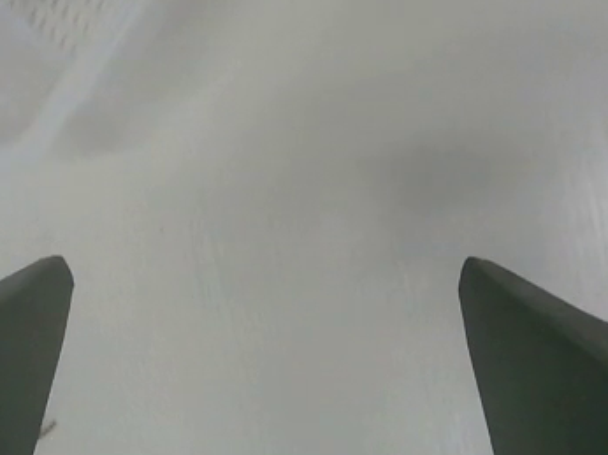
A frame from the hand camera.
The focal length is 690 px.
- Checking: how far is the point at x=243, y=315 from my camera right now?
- Around 15.7 inches
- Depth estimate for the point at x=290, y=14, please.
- Around 14.9 inches
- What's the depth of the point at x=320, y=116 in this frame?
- Around 14.9 inches
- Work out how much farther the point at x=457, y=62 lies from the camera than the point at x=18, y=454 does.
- Around 9.3 inches
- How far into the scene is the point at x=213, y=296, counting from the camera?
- Around 15.9 inches
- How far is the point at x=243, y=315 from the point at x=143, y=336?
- Around 2.7 inches
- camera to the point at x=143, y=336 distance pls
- Around 16.5 inches
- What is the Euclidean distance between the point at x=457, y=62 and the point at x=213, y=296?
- Around 7.4 inches
